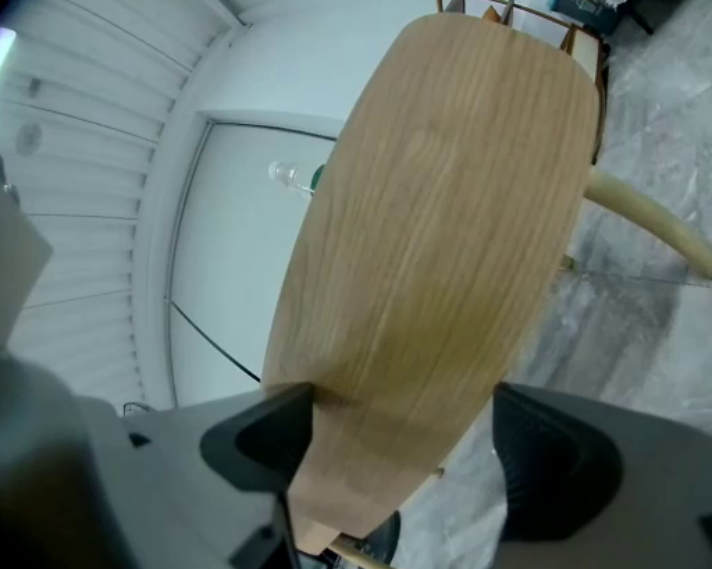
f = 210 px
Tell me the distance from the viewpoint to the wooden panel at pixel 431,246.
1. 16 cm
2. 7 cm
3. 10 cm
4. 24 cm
2.
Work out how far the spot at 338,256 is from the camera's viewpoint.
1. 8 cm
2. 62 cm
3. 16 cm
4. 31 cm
1.
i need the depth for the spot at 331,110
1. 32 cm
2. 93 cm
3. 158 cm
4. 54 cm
2.
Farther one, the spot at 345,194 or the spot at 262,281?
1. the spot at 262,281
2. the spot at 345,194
1.
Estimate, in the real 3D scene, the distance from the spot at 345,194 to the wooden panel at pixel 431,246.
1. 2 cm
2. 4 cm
2.
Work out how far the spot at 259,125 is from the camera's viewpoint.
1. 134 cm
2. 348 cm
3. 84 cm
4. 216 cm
1.
